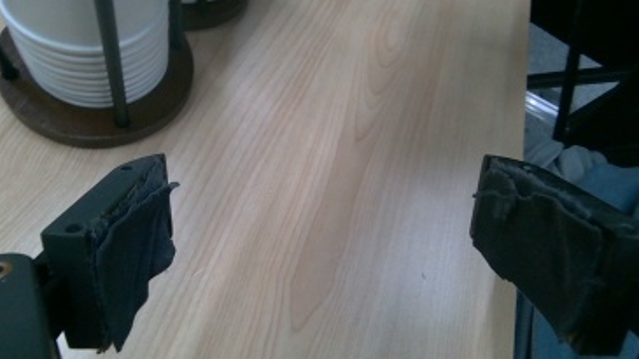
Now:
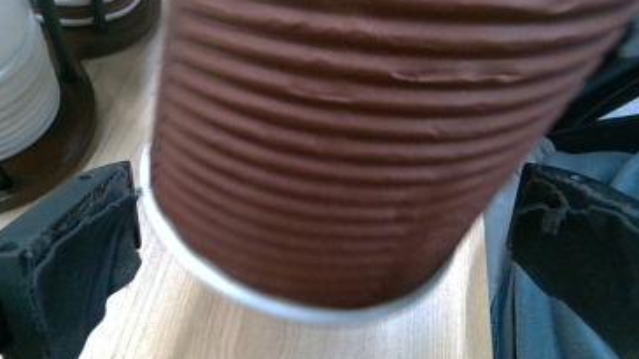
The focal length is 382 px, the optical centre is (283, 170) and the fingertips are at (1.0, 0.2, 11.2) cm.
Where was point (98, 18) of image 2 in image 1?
out of view
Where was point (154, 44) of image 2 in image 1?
[241, 26]
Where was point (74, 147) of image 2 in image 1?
[176, 101]
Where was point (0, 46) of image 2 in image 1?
[146, 13]
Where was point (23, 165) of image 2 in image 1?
[138, 110]
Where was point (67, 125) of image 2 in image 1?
[175, 81]
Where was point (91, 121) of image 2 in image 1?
[190, 82]
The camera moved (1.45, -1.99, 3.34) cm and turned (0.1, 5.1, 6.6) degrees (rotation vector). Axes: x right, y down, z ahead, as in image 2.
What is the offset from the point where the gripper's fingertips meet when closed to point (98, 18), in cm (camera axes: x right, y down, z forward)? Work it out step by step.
In image 1: out of view, so can't triangulate
Depth by eye ≈ 20.7 cm
Right of the camera = (x − centre x) × depth / focal length = (98 − 283) × 20.7 / 382 = -10.0 cm
Down from the camera = (y − centre y) × depth / focal length = (18 − 170) × 20.7 / 382 = -8.2 cm
Offset = (right, down, depth) − fingertips = (-10.0, -8.2, 20.7) − (1.0, 0.2, 11.2) = (-11.0, -8.4, 9.5) cm
Is that point where the fingertips would close? no
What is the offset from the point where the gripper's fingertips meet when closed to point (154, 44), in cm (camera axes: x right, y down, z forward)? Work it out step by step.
In image 1: (241, 26)
Lens distortion: small
Corrected for the turn = (241, 26) rotated by (-0.1, -5.1, -6.6) degrees = (190, 32)
Disparity in x = 190 − 154 = 36 px
Pixels from centre = 190 − 283 = -93 px
Depth = (focal length × move right − pixels from centre × move ahead) / disparity = (382 × 1.45 − (-93) × 3.34) / 36 = (553.9 − (-310.62)) / 36 = 864.52 / 36 = 24.0 cm
Right of the camera = (x − centre x) × depth / focal length = (154 − 283) × 24.0 / 382 = -8.1 cm
Down from the camera = (y − centre y) × depth / focal length = (44 − 170) × 24.0 / 382 = -7.9 cm
Offset = (right, down, depth) − fingertips = (-8.1, -7.9, 24.0) − (1.0, 0.2, 11.2) = (-9.1, -8.1, 12.8) cm
Is that point where the fingertips would close? no
